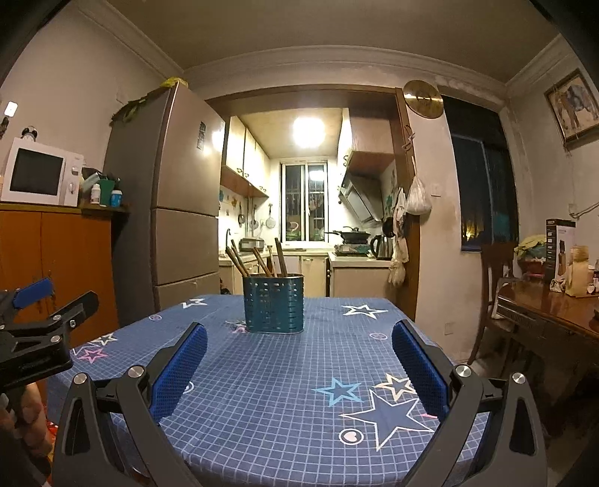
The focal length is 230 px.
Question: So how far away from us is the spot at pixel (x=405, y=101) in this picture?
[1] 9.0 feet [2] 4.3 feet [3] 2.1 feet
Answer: 2

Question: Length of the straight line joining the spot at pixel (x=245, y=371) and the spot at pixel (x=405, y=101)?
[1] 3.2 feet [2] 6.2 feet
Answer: 2

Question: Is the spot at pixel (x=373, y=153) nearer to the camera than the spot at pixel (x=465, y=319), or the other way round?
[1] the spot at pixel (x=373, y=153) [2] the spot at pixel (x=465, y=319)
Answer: 2

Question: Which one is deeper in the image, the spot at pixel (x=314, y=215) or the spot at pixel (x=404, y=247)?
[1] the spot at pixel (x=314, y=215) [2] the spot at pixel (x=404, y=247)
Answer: 1

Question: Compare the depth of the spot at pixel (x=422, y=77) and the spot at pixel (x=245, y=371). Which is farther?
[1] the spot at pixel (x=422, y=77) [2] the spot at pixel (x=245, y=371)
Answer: 1

